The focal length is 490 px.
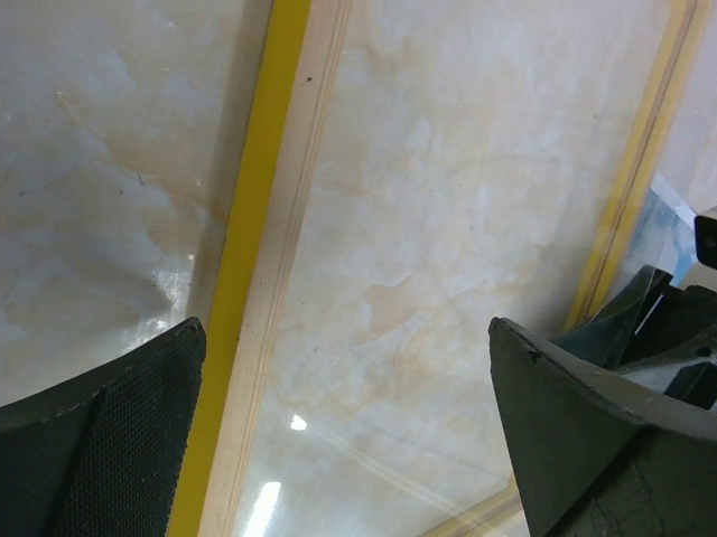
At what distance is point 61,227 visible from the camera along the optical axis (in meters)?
0.127

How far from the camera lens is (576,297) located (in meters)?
0.387

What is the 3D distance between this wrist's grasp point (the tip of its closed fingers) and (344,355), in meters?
0.074

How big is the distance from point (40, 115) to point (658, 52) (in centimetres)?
39.7

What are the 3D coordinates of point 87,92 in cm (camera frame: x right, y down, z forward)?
(-6.9, -4.5, 12.1)

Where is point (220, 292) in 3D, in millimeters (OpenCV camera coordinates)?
(-48, 8, 166)

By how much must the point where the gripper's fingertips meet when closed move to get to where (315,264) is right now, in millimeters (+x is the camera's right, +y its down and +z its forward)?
(-14, -21, 43)

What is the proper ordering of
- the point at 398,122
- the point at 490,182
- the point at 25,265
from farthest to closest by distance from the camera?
the point at 490,182 → the point at 398,122 → the point at 25,265

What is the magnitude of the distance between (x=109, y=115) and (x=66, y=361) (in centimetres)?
7.1

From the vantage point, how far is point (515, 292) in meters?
0.316

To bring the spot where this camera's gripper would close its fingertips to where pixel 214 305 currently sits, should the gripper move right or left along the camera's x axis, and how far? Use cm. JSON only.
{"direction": "left", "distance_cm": 4.6}

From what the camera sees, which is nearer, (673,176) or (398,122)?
(398,122)

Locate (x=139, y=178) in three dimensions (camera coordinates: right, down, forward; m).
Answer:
(-0.063, -0.026, 0.137)

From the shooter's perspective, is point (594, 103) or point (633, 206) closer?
point (594, 103)

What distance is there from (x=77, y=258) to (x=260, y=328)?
70 millimetres

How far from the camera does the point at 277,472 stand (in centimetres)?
21.4

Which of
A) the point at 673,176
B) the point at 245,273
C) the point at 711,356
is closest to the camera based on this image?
the point at 245,273

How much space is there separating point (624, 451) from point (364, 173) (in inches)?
5.56

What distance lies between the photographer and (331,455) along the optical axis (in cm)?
23.7

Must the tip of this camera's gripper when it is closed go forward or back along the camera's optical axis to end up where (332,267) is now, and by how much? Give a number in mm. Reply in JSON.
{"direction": "forward", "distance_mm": 50}

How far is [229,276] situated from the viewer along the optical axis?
0.166 metres

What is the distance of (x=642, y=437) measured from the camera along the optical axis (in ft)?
0.236

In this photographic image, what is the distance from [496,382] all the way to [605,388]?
51 millimetres

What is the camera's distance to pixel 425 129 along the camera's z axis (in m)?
0.211

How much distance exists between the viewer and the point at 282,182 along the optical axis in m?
0.169

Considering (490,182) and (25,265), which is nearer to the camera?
(25,265)

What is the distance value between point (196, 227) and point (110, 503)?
8.7cm
